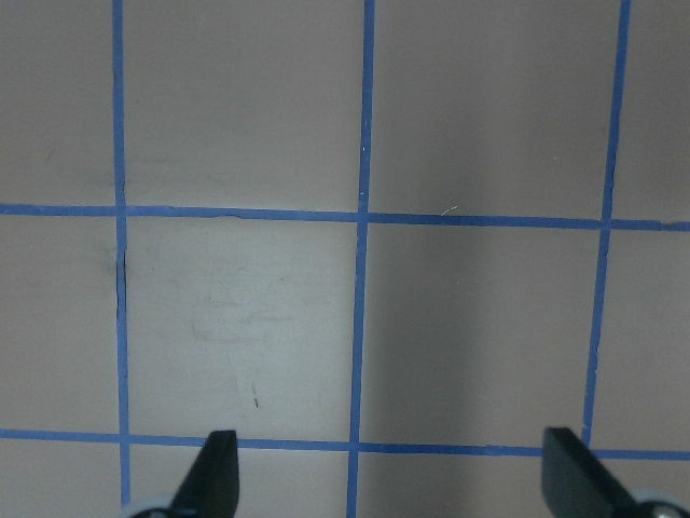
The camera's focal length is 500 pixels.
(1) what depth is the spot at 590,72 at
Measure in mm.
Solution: 480
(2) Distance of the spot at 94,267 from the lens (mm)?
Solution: 504
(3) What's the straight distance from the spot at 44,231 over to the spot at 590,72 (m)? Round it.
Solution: 0.56
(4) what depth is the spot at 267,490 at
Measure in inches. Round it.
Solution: 21
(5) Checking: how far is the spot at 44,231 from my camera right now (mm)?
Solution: 501
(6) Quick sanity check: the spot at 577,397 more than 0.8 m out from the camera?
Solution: No.
